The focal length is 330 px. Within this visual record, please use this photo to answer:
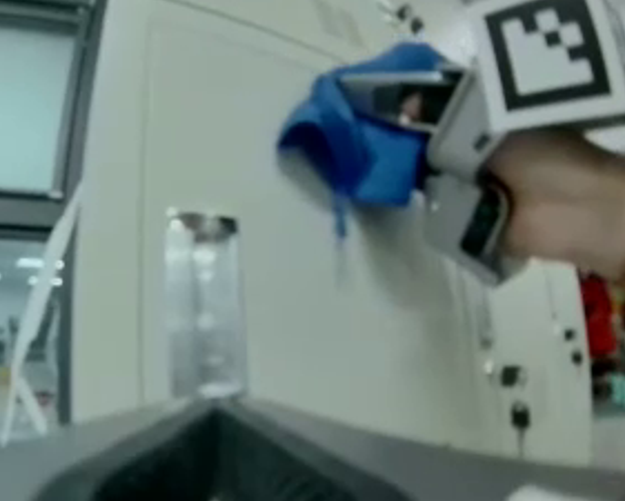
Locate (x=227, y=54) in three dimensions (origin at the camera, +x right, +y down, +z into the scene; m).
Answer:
(-0.056, -0.146, 0.220)

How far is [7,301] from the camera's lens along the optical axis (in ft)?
1.914

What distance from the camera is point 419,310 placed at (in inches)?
10.97

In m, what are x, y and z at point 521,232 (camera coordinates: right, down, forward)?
(0.124, -0.009, 0.196)

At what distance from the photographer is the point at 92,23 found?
0.831 metres

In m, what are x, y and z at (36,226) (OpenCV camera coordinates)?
(-0.655, -0.055, 0.625)

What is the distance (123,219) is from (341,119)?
0.161 metres

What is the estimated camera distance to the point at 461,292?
1.087 feet

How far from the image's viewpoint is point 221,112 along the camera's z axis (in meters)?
0.202

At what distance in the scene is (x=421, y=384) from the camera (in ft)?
0.856

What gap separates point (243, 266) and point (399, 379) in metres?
0.146

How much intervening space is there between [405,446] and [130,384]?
0.387ft

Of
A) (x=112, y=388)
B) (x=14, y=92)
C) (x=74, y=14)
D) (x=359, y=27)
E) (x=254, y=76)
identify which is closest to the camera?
(x=112, y=388)

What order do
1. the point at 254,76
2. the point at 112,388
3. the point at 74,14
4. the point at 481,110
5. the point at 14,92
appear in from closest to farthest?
1. the point at 112,388
2. the point at 481,110
3. the point at 254,76
4. the point at 14,92
5. the point at 74,14

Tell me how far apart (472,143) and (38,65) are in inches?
47.69

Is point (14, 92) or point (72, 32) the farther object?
point (72, 32)

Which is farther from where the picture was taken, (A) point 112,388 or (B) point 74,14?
(B) point 74,14

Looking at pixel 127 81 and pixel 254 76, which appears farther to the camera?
pixel 254 76

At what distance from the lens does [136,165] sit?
0.156 m

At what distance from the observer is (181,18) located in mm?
202

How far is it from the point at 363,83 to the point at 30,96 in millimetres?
1050

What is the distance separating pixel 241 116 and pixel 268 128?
2.1cm

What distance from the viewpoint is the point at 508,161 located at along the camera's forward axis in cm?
17.9
